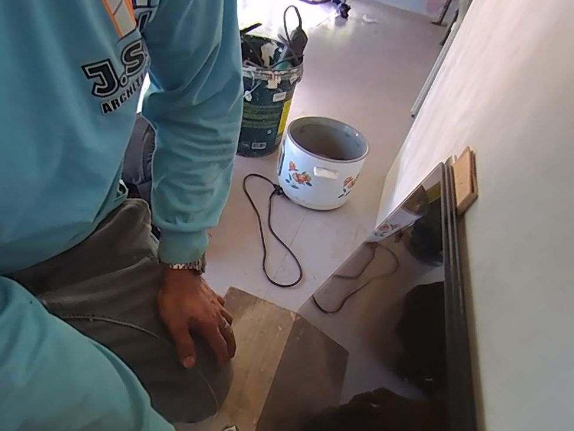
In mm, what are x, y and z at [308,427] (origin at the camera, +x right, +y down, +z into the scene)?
(38, 366, 570)

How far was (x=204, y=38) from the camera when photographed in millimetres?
310

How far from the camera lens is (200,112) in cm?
39.6

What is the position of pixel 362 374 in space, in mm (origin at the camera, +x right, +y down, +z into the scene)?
(169, 355, 741)

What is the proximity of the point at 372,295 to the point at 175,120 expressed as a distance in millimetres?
737

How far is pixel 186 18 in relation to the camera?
11.42 inches

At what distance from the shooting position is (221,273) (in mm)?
791

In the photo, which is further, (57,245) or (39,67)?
(57,245)

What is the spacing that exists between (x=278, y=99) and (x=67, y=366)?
89.3 centimetres

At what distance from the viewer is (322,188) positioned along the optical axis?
93.3cm

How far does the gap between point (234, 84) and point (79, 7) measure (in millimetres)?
199

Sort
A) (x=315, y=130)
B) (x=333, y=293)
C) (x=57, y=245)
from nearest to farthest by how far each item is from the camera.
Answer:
(x=57, y=245), (x=333, y=293), (x=315, y=130)

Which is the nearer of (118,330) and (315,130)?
(118,330)

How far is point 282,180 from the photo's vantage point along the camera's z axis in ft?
3.332

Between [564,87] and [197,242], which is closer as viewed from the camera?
[564,87]

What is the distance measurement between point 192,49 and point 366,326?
766 millimetres

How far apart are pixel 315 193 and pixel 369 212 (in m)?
0.222

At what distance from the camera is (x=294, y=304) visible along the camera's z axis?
30.17 inches

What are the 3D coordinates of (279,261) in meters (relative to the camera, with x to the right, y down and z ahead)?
(-0.020, 0.121, 0.861)

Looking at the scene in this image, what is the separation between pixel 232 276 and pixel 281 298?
12.9 cm

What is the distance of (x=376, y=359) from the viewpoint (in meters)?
0.796

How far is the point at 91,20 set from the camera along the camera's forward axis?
0.683 ft

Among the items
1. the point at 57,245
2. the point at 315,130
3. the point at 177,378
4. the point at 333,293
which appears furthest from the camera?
the point at 315,130
